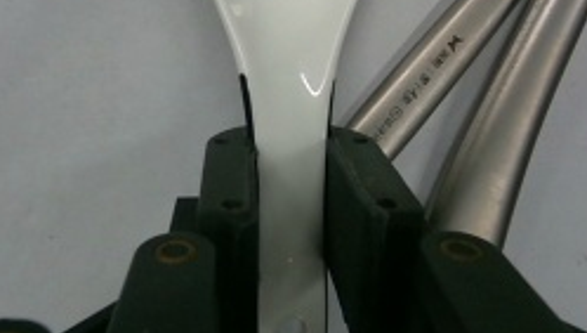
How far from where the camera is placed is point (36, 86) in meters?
0.111

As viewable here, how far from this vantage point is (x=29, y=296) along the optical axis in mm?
114

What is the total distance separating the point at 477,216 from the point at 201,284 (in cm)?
7.8

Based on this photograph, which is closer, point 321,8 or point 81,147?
point 321,8

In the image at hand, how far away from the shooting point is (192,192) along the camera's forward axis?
117mm

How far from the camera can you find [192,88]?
115 mm

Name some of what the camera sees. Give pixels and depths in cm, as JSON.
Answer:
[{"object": "white shiny spoon", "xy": [288, 29], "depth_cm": 8.3}]

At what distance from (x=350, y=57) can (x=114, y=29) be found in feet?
0.179

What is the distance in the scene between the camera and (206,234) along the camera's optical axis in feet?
0.238

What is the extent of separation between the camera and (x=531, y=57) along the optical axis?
119 millimetres

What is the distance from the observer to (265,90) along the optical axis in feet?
0.277

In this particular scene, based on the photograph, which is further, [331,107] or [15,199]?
[15,199]

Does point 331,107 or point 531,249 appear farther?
point 531,249

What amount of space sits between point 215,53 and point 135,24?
0.020 metres

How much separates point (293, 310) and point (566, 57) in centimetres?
8.4

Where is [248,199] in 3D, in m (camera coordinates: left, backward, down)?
(0.007, -0.075, 0.005)

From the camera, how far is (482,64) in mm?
120

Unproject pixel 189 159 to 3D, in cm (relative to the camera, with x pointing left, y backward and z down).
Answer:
(2.4, -11.6, -0.2)
